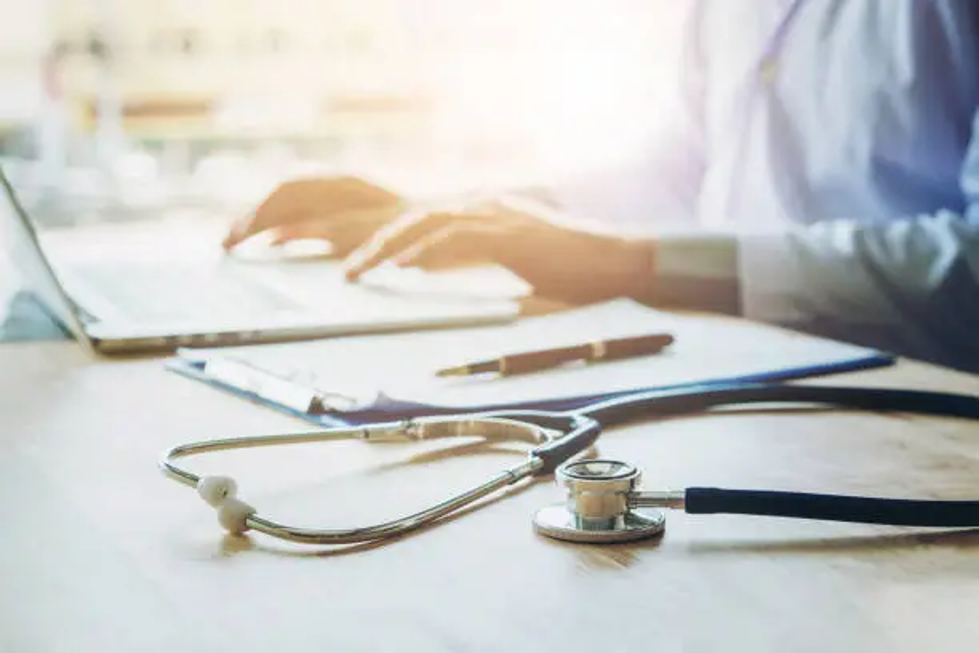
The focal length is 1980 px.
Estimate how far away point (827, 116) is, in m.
1.477
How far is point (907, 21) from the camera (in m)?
1.388
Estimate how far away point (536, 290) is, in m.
1.153
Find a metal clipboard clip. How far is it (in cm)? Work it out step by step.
Location: (280, 388)
Edge pixels: (195, 360), (370, 405)
Size in the image = sqrt((370 - 195)^2 + (405 - 360)^2) = 181 px
Real size: about 7.5 cm
Depth = focal length * real size / size in the image = 1980 * 7.5 / 181 = 82.0 cm
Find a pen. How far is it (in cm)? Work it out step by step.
Location: (563, 356)
Edge pixels: (435, 373), (672, 340)
Size in the image = sqrt((672 - 435)^2 + (373 - 340)^2) = 239 px
Real size: about 11.1 cm
Depth = focal length * real size / size in the image = 1980 * 11.1 / 239 = 92.0 cm
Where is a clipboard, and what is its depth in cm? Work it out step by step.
Location: (531, 396)
Edge pixels: (173, 370), (890, 357)
Size in the image = sqrt((890 - 173)^2 + (370 - 357)^2) = 717 px
Real size: about 32.4 cm
Depth = focal length * real size / size in the image = 1980 * 32.4 / 717 = 89.5 cm
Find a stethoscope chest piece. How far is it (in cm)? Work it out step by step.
Location: (599, 504)
Edge pixels: (538, 511), (664, 516)
Size in the image = sqrt((664 - 538)^2 + (516 - 511)^2) = 126 px
Real size: about 4.2 cm
Depth = focal length * real size / size in the image = 1980 * 4.2 / 126 = 66.0 cm
